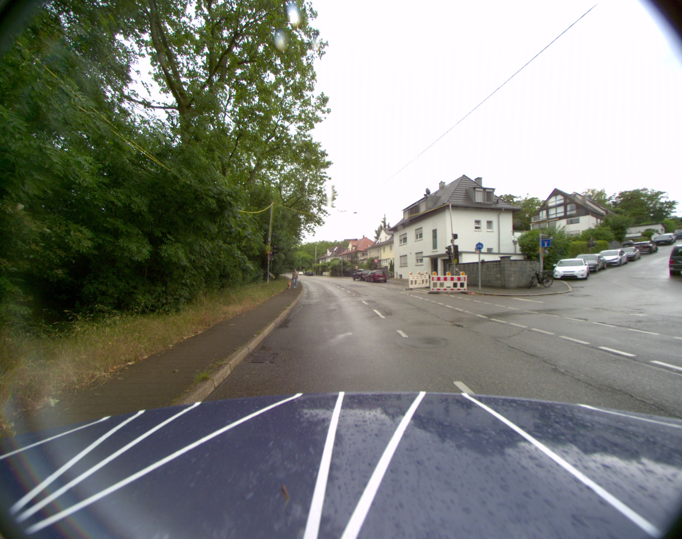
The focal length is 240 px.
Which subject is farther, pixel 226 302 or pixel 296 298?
pixel 296 298

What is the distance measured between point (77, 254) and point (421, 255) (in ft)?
93.5

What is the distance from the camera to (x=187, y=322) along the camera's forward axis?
5735 millimetres

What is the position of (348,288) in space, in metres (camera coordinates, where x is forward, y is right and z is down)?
(21.69, 0.55, 1.43)

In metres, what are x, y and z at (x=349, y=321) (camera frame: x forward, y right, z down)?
(7.80, 0.23, 1.61)

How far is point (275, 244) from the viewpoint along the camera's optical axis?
61.1 ft

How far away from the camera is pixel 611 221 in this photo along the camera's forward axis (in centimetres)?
3502

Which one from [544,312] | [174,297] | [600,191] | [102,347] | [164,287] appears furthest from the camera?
[600,191]

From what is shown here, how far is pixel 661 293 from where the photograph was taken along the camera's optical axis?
36.5 feet

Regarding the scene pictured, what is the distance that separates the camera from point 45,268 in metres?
3.48

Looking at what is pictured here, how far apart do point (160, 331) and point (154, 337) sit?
1.05 meters

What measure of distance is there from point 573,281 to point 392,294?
13.4 meters

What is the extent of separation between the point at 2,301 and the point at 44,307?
11.1 feet

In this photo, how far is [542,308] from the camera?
9.12m

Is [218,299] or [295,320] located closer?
[295,320]

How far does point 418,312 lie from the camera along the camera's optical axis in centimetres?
911

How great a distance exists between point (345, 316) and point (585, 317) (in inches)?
296

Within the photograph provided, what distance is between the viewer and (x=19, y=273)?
3.69m

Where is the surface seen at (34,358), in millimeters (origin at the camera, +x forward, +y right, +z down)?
(3598, -4623, 1286)

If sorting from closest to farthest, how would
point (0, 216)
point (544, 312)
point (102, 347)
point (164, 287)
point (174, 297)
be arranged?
point (0, 216)
point (102, 347)
point (164, 287)
point (174, 297)
point (544, 312)

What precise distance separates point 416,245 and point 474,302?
19.4 meters

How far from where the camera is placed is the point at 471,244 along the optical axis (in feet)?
79.8
